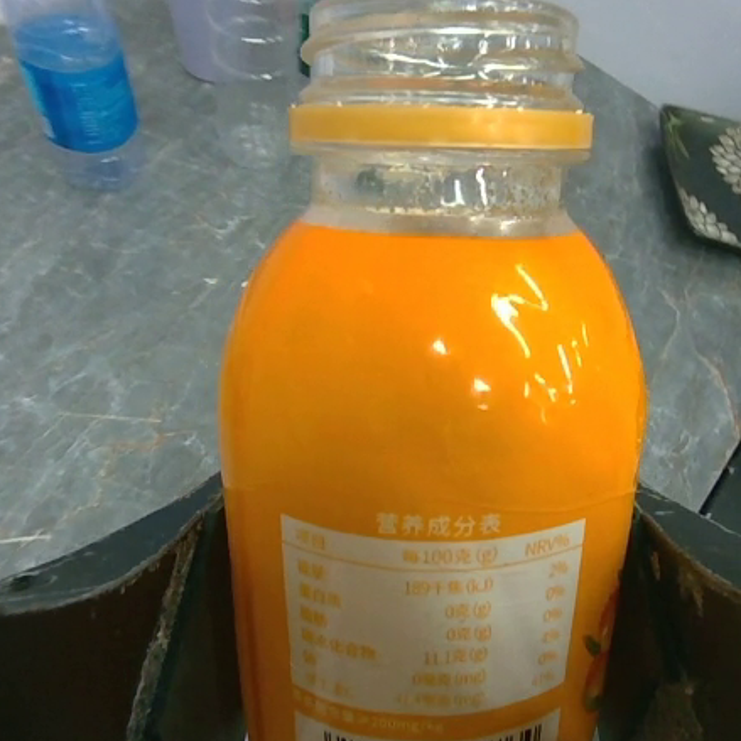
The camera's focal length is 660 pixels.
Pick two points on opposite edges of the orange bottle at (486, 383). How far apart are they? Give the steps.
Actual size ≈ 5.9 cm
Opposite edges: (221, 383), (645, 383)
Apparent size = 645 − 221 = 424 px
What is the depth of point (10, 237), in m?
0.461
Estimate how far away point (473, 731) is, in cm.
8.7
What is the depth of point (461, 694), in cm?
8.4
